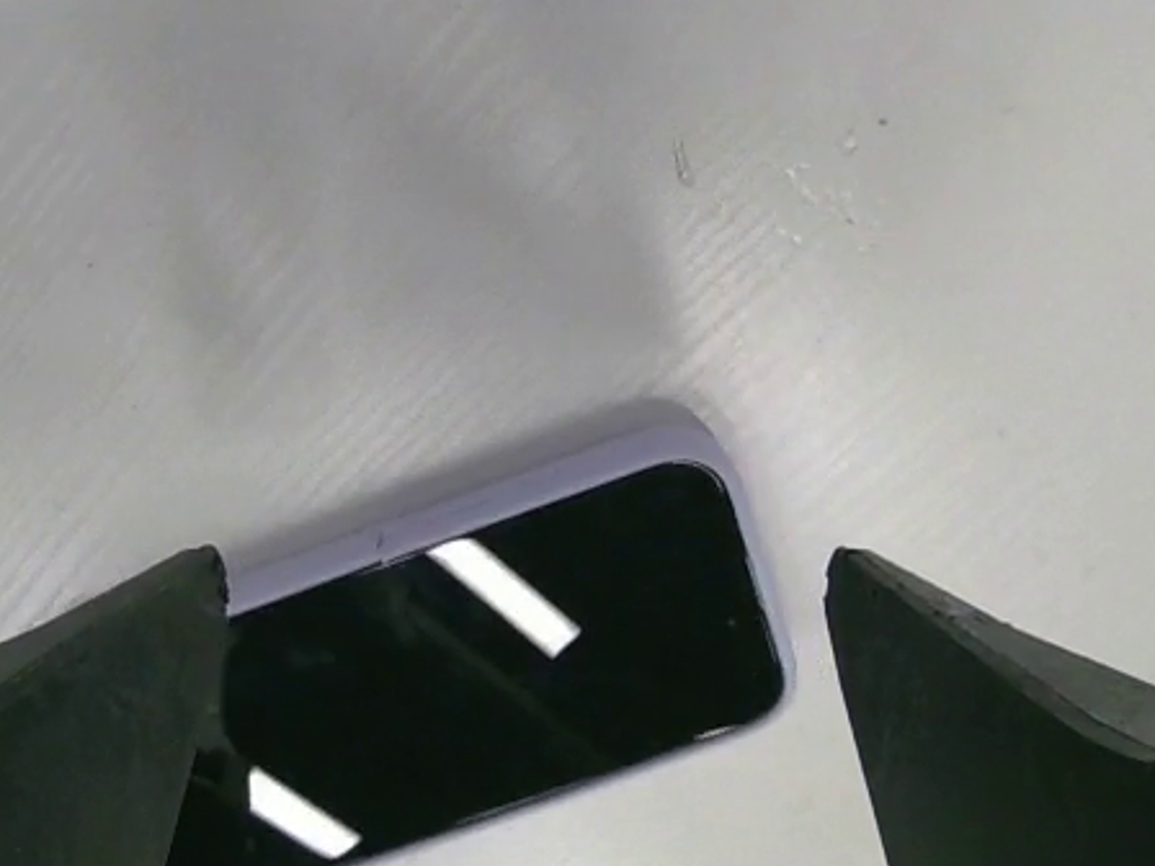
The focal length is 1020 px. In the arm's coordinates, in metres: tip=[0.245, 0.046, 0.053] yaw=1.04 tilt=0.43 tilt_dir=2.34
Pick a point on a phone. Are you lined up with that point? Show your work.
Phone: pixel (514, 643)
Spot straight below the gripper: (497, 429)
Offset right in the image ≈ 0.001 m
Offset up in the image ≈ -0.043 m
Image right, in the arm's axes = (cos(yaw), sin(yaw)) = (cos(1.04), sin(1.04)) = (0.506, 0.862)
Image up, in the arm's axes = (-sin(yaw), cos(yaw)) = (-0.862, 0.506)
Move = offset right × image right + offset up × image up = 0.001 × (0.506, 0.862) + (-0.043) × (-0.862, 0.506) = (0.038, -0.021) m
New position = tip + move = (0.245, 0.046) + (0.038, -0.021) = (0.283, 0.025) m
Distance to move = √(0.038² + (-0.021)²) = 0.043 m
Lined up (within 0.02 m)? 0.043 ≥ 0.02, so no
